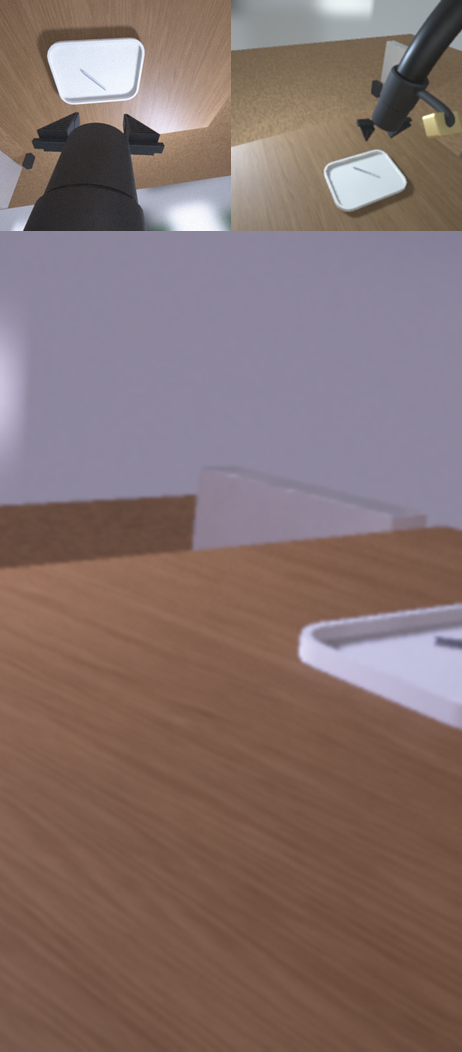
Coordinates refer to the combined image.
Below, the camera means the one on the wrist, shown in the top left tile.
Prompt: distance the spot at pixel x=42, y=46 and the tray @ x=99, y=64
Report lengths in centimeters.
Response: 12.0

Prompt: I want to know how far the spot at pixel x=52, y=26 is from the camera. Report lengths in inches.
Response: 9.0

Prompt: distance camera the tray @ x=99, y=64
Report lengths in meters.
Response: 0.289

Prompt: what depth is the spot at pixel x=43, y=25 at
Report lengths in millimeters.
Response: 226

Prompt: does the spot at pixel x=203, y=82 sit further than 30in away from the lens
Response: no

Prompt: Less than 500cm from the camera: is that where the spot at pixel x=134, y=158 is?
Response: yes

